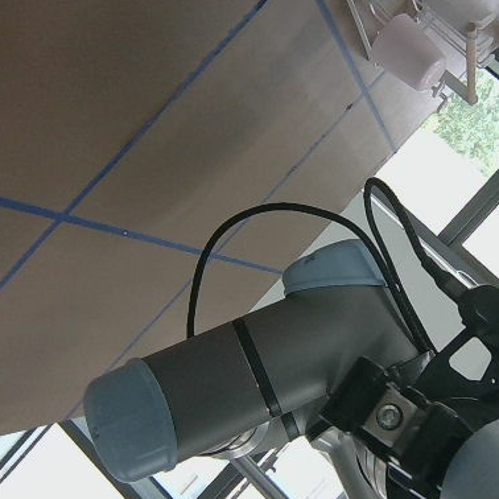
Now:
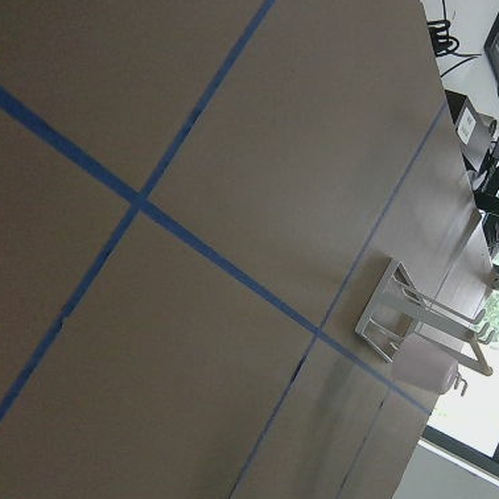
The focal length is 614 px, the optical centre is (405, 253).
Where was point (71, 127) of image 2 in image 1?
out of view
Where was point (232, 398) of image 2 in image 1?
out of view
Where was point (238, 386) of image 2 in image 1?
out of view
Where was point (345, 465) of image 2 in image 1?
[295, 154]
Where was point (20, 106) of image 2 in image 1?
out of view
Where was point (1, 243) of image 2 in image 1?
out of view
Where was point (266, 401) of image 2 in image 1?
[222, 14]
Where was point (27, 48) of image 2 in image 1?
out of view
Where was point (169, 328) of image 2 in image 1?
out of view
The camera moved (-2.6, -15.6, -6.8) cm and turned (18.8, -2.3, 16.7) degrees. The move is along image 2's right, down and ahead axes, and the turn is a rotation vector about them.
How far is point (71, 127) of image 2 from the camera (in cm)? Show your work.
Same point in image 1: out of view, so can't triangulate
Depth by eye ≈ 40.9 cm
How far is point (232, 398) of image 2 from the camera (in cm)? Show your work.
Same point in image 1: out of view, so can't triangulate
Depth by eye ≈ 70.1 cm
